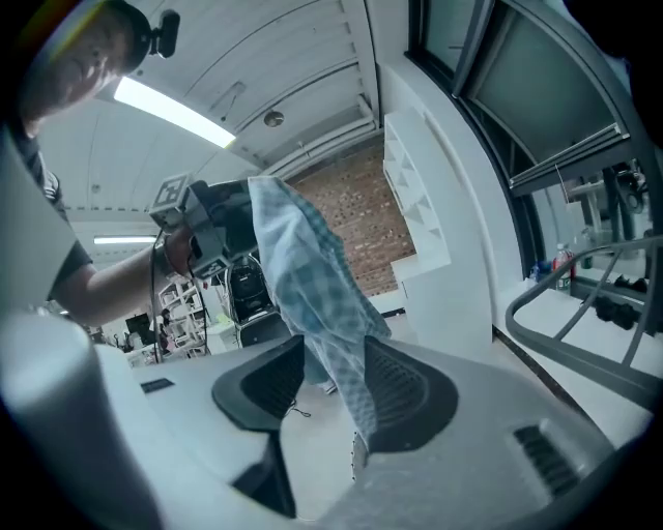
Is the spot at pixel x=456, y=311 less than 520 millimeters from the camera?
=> no
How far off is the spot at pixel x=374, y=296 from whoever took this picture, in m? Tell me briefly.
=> The spot at pixel x=374, y=296 sits 2.156 meters from the camera.
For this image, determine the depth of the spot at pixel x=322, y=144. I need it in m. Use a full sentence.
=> Seen from the camera, the spot at pixel x=322, y=144 lies at a depth of 1.794 meters.
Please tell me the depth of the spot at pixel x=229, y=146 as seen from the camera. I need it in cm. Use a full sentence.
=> The spot at pixel x=229, y=146 appears at a camera distance of 143.6 centimeters.
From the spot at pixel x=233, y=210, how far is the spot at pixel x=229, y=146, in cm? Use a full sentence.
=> The spot at pixel x=233, y=210 and the spot at pixel x=229, y=146 sit about 213.5 centimeters from each other.
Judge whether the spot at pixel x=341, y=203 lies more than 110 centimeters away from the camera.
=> yes
